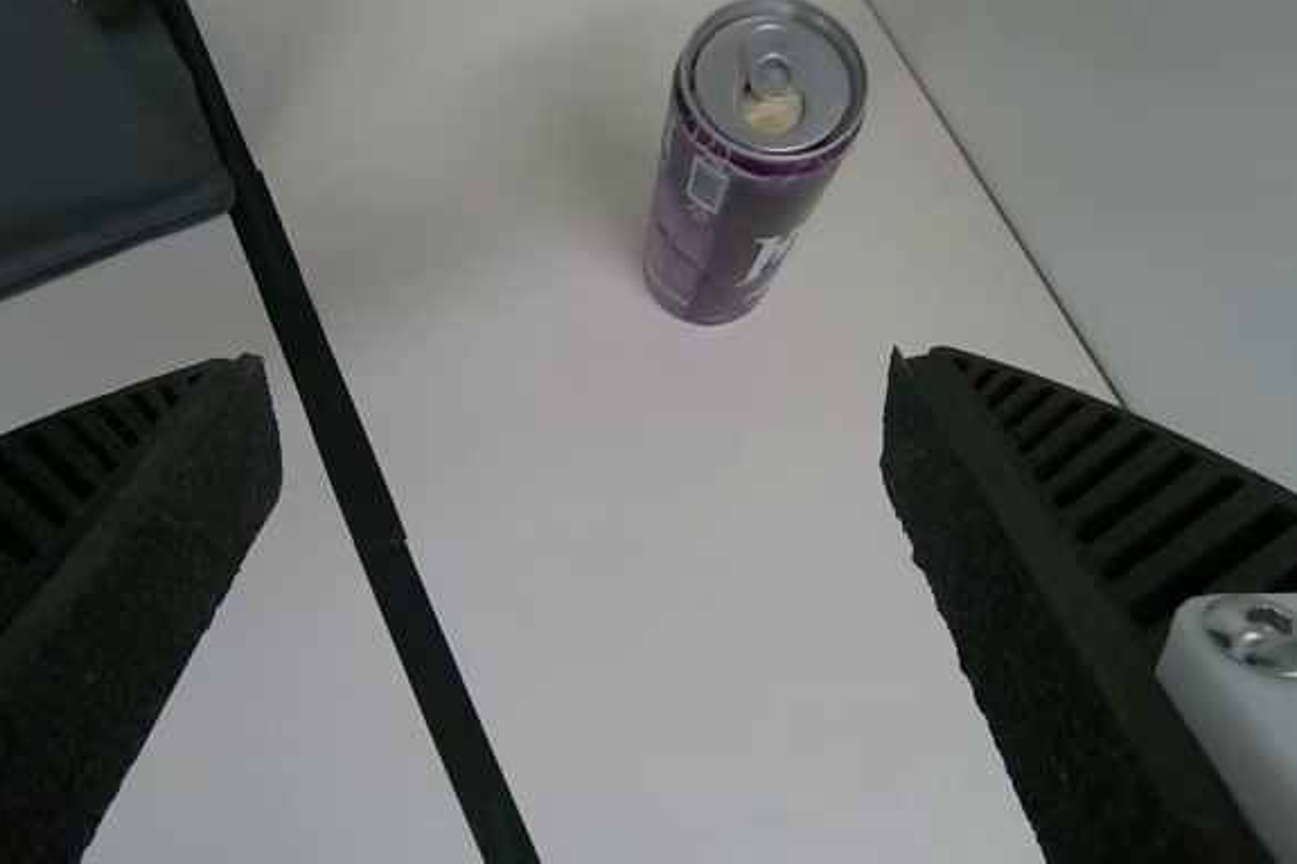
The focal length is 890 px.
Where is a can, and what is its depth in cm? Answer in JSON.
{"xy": [745, 177], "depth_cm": 25.2}
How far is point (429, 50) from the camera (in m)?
0.417
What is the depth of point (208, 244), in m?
0.383
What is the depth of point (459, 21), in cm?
42.3
